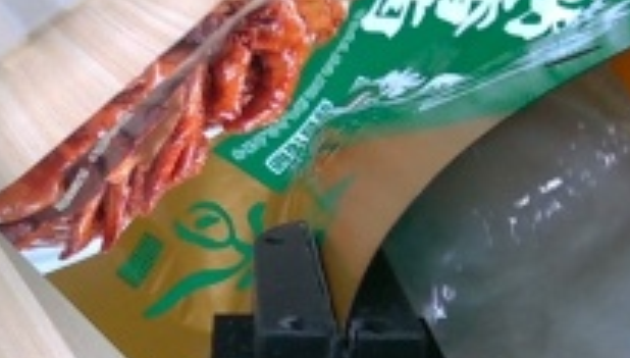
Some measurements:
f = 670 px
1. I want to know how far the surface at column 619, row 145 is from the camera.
15.6 centimeters
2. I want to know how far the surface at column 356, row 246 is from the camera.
9.3 centimeters
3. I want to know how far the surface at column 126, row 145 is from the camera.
22.3 centimeters
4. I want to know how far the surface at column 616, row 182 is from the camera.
15.0 centimeters
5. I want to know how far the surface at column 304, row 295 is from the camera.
8.5 centimeters
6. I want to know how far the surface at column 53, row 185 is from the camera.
22.5 centimeters
